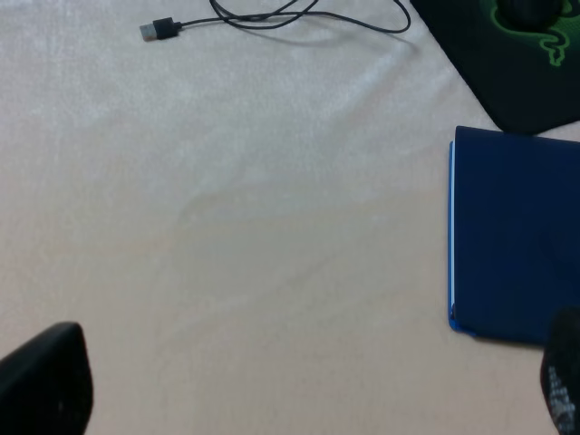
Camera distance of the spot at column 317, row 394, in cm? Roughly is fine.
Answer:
34 cm, roughly.
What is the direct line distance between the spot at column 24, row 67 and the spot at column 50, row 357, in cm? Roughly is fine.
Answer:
About 44 cm.
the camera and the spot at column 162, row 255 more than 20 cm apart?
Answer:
Yep.
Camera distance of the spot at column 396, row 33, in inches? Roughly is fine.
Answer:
20 in, roughly.
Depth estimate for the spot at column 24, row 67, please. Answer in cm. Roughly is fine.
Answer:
The depth is 47 cm.
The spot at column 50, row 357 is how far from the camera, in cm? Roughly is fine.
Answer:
The spot at column 50, row 357 sits about 10 cm away.
